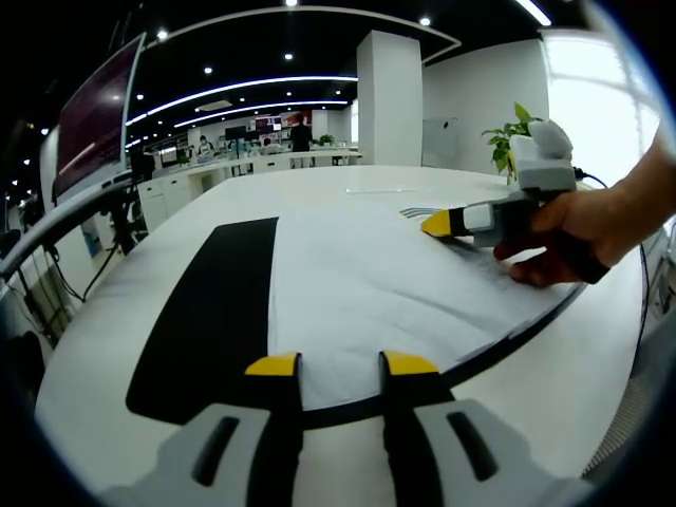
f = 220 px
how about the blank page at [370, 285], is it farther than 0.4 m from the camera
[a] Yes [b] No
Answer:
b
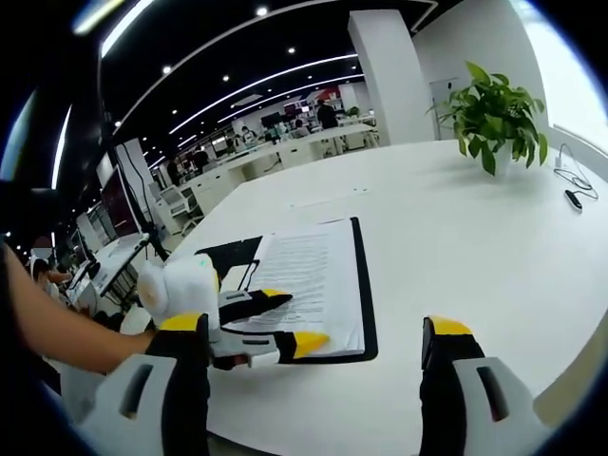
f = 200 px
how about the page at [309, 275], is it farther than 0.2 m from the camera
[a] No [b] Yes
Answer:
b
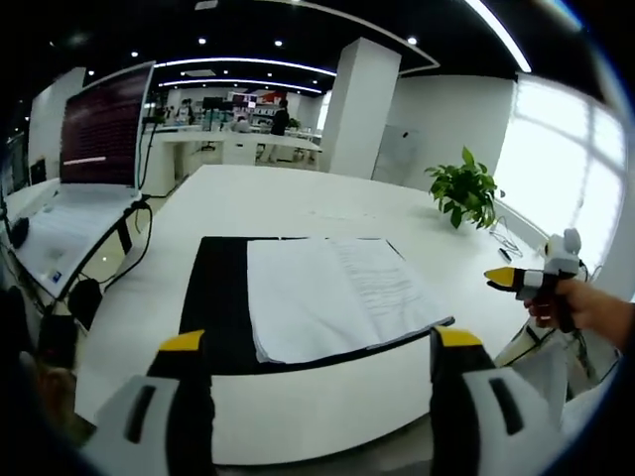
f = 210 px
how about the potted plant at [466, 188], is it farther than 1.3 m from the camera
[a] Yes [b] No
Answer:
b
